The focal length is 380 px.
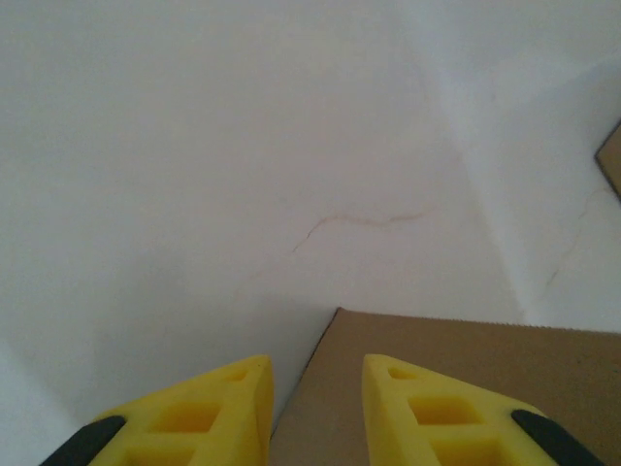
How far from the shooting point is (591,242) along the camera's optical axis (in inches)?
11.84

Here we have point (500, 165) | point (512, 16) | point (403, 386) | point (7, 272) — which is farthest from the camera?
point (512, 16)

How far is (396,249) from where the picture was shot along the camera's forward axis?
0.23 m

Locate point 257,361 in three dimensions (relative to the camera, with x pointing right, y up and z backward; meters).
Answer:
(-0.012, -0.029, -0.086)

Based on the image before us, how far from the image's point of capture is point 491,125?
0.893ft

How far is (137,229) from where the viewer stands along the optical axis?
0.18m

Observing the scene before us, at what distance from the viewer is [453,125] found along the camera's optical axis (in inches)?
10.17

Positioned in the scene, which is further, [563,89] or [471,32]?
[563,89]

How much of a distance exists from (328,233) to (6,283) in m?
0.15

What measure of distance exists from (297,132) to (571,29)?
28.1 centimetres

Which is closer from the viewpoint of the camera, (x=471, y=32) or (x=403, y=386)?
(x=403, y=386)

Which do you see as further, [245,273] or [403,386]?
[245,273]

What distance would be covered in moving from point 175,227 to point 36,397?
0.09 m

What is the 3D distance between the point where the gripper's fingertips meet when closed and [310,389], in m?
0.09

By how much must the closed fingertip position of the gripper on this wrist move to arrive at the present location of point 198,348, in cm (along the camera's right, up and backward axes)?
(-5.5, -2.0, -8.7)

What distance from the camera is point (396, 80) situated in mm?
244

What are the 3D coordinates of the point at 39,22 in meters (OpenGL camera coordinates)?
(-0.122, 0.094, -0.170)

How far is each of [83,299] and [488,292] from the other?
9.26 inches

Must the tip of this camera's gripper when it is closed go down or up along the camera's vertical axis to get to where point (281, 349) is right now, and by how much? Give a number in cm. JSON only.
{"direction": "down", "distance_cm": 2.5}

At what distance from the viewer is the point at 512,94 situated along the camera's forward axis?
0.28m

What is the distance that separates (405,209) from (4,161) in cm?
20.3

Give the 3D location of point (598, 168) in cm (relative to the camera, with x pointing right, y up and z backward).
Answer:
(23.9, 5.3, -31.4)

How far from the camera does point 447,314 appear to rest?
0.24 m

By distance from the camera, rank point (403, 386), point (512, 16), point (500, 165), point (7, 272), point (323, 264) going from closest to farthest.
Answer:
point (403, 386) < point (7, 272) < point (323, 264) < point (500, 165) < point (512, 16)

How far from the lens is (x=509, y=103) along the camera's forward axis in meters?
0.28

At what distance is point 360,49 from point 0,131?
0.19 metres

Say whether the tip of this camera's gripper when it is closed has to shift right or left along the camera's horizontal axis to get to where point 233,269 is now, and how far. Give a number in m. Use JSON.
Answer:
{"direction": "left", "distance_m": 0.040}
